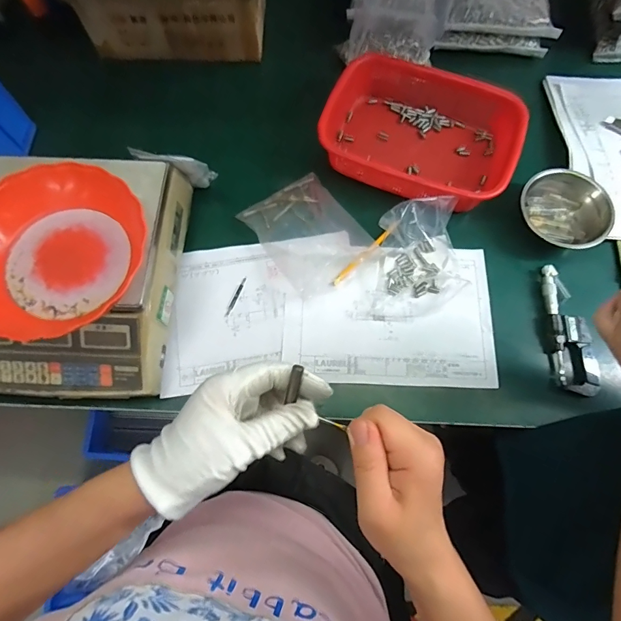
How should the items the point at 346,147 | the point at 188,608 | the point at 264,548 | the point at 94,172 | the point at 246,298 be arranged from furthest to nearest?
the point at 346,147 → the point at 246,298 → the point at 94,172 → the point at 264,548 → the point at 188,608

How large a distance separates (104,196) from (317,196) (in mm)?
296

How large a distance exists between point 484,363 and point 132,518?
45.8cm

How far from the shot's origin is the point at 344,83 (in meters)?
0.606

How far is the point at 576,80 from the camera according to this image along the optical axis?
65.5 cm

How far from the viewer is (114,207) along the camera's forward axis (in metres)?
0.468

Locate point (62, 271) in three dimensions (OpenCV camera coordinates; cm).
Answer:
(-29.3, -4.7, 47.0)

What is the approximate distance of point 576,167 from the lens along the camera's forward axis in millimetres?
603

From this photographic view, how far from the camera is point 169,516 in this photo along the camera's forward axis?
23.8cm

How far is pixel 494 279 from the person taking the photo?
59.4cm

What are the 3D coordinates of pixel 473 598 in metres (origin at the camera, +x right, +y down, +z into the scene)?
(0.103, 0.181, 0.250)

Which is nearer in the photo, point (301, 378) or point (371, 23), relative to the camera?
point (301, 378)

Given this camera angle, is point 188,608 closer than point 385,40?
Yes

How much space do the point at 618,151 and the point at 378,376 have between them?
51.5 cm

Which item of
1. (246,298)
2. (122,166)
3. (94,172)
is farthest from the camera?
(246,298)

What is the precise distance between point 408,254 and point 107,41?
61.2 cm

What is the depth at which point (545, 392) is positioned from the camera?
0.529 metres

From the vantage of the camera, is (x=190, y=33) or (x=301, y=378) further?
(x=190, y=33)

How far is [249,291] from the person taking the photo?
58.6 centimetres

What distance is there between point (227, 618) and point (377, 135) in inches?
25.54

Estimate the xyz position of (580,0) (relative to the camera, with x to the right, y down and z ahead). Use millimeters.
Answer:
(446, -513, 658)

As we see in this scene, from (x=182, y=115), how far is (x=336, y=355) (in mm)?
576

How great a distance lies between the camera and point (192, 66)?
2.468 feet
